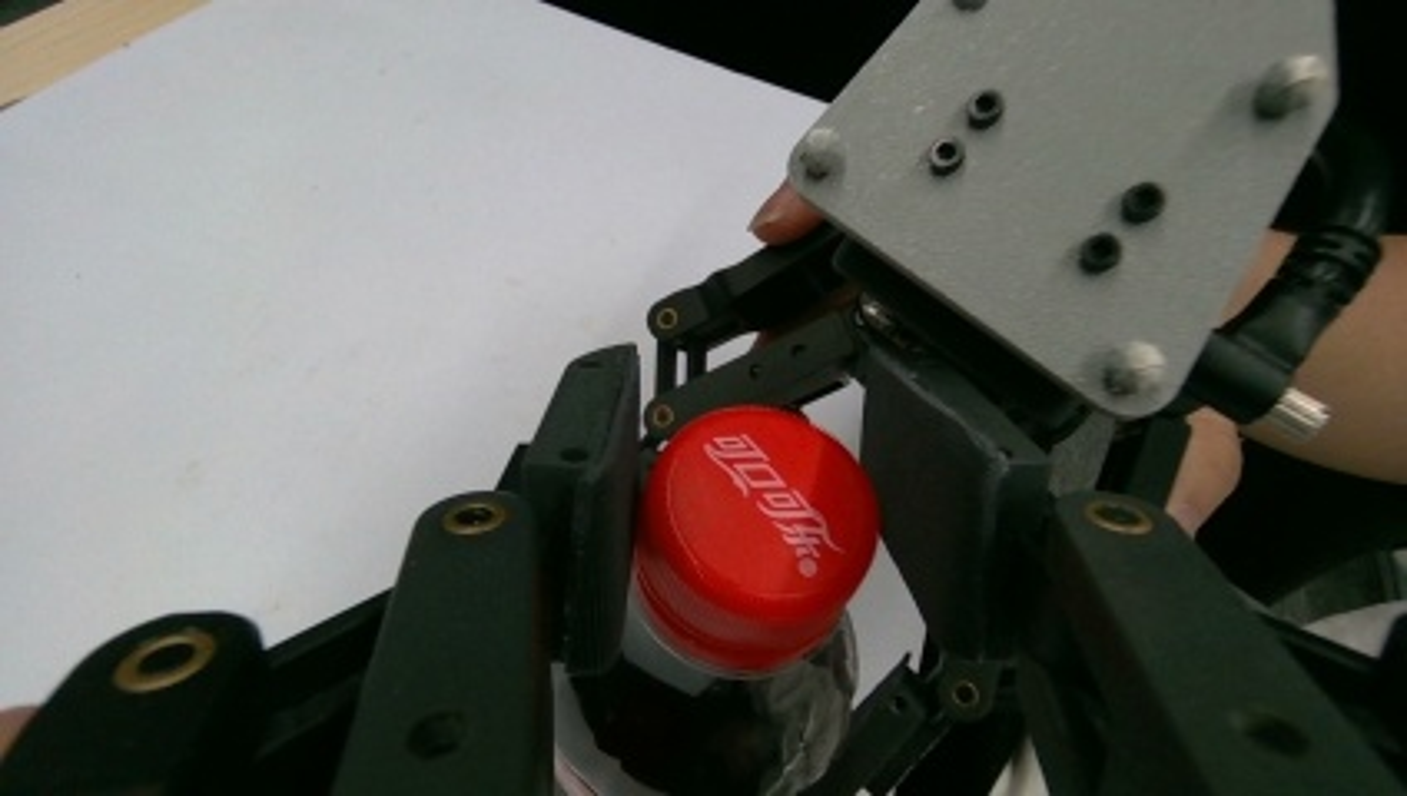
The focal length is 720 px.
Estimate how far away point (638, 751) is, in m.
0.118
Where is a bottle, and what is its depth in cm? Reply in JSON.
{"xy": [711, 718], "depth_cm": 11.7}
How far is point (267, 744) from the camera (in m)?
0.059
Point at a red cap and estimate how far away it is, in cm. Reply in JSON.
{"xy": [758, 512], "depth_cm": 9.5}
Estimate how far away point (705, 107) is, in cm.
44.4
